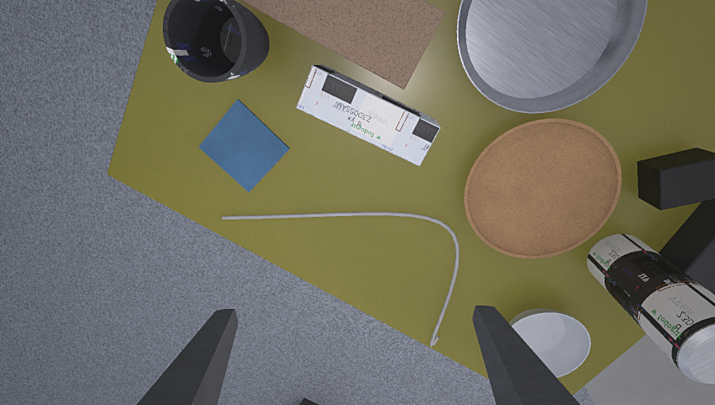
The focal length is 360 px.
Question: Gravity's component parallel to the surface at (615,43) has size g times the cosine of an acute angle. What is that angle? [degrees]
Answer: 35°

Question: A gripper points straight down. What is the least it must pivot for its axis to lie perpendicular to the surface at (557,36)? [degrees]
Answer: 0°

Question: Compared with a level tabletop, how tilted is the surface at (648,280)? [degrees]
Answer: 90°

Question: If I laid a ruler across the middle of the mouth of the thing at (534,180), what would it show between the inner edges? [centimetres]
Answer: 12.9 centimetres

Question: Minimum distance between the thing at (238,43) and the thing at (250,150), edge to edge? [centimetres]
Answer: 2.7 centimetres

